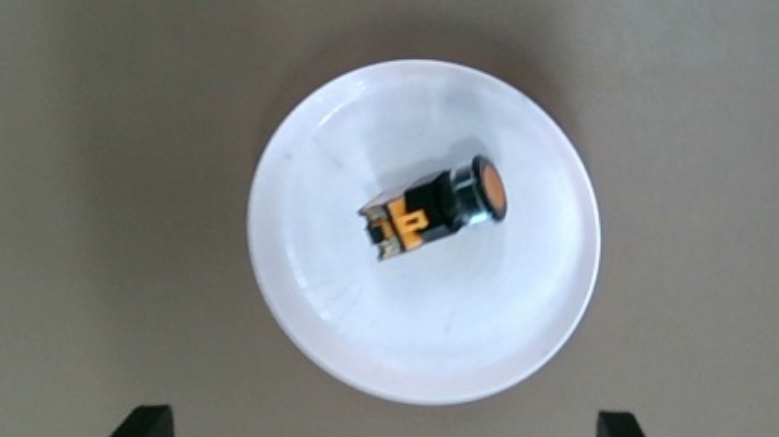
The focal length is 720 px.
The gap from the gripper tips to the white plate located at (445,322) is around 0.24 metres.
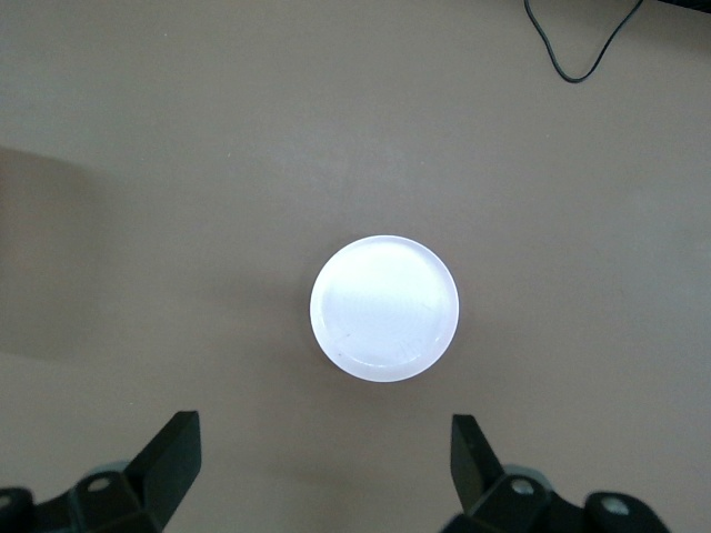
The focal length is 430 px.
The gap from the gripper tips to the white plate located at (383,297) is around 0.39 metres.
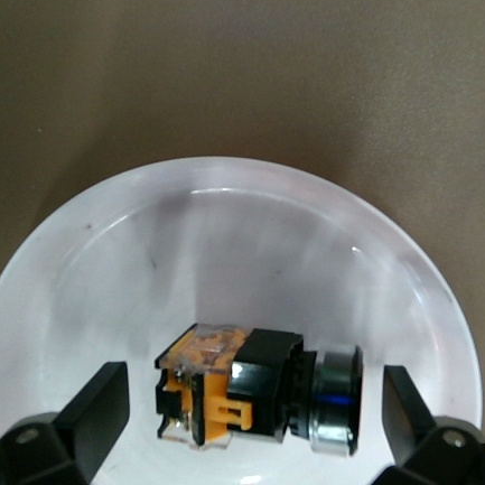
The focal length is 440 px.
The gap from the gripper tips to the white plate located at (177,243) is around 0.06 metres.
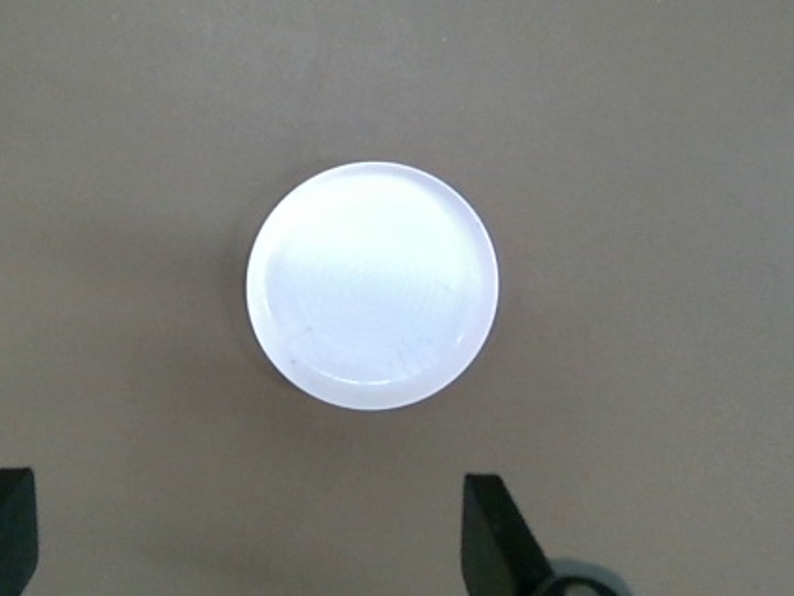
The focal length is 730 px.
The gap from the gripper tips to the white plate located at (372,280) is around 0.39 metres.
